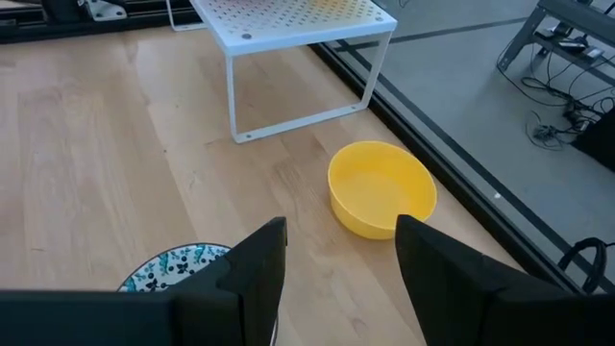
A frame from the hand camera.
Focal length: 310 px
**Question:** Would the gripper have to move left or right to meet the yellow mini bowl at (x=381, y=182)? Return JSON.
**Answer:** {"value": "right"}

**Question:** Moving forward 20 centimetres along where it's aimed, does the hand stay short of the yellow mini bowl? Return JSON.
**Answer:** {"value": true}

